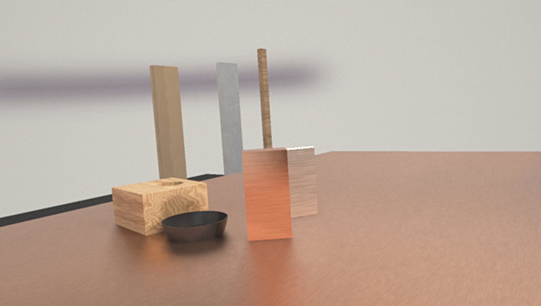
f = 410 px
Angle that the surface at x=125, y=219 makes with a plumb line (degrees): 0 degrees
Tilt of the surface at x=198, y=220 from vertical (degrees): 18 degrees
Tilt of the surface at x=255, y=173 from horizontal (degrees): 90 degrees
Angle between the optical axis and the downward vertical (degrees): 85 degrees
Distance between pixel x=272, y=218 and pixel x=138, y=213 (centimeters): 26 centimeters
